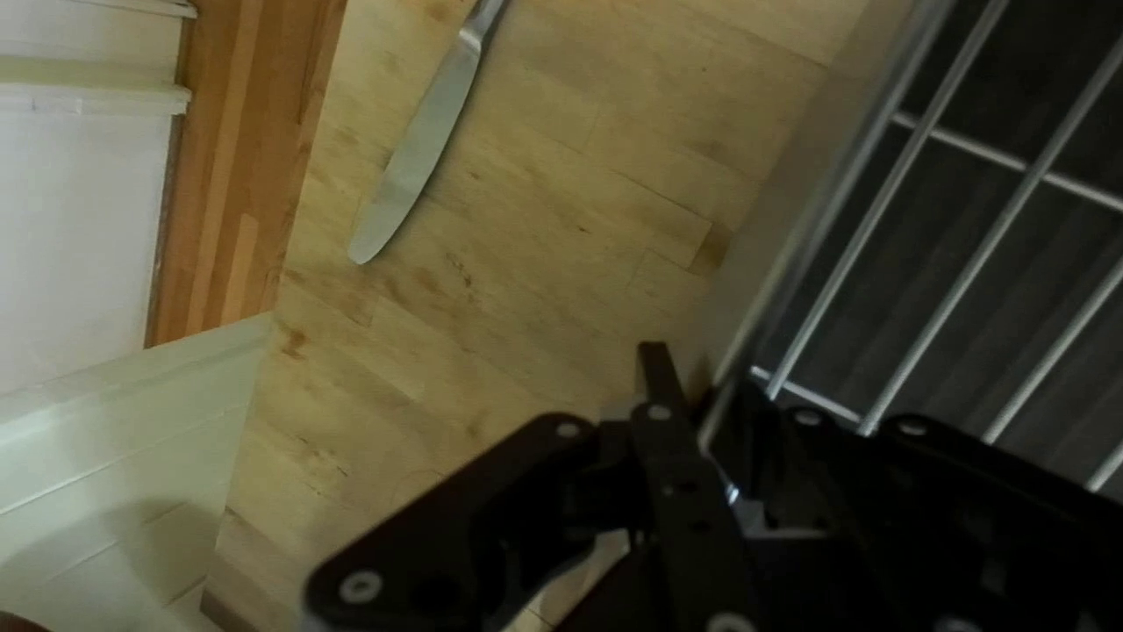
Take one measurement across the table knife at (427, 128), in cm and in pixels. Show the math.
Physical size ≈ 2.2 cm
Opposite edges: (410, 120), (449, 140)
Apparent size = √((449 - 410)² + (140 - 120)²) = 44 px
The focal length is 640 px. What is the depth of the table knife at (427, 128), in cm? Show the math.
Depth = focal length × physical size / apparent size = 640 × 2.2 / 44 = 32.0 cm
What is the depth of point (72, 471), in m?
0.61
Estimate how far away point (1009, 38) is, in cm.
17.9
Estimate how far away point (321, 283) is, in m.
0.36
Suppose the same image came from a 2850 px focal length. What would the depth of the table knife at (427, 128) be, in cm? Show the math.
Depth = focal length × physical size / apparent size = 2850 × 2.2 / 44 = 142.5 cm
